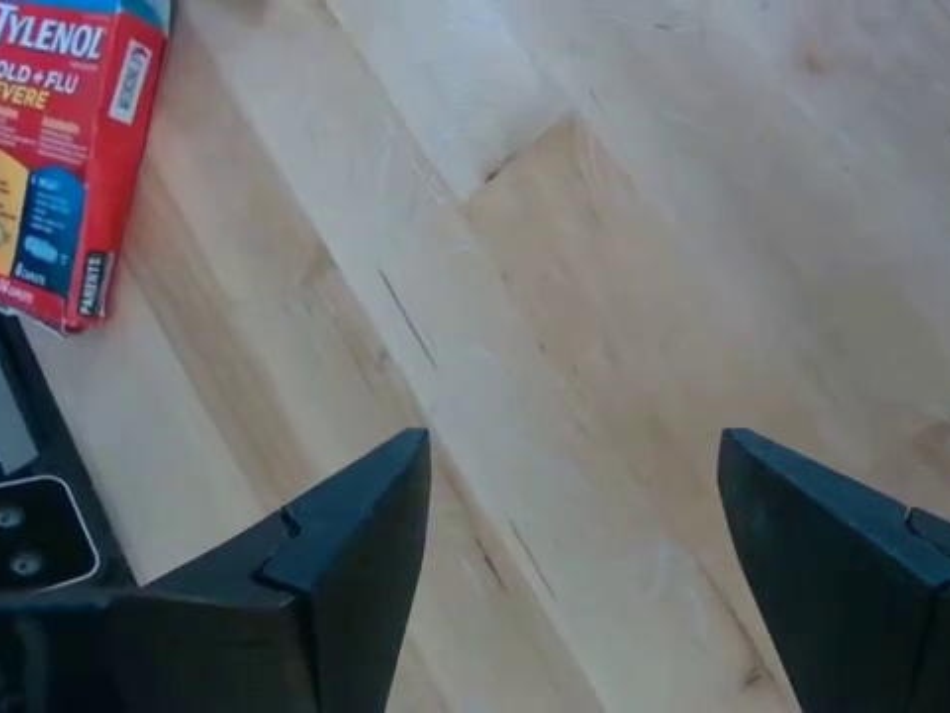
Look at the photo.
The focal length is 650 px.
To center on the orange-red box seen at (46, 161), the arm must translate left.
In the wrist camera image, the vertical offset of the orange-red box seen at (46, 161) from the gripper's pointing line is 3.9 centimetres up.
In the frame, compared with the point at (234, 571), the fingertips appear higher.
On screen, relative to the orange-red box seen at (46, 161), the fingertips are lower.
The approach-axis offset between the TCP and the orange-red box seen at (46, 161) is 15.4 centimetres.
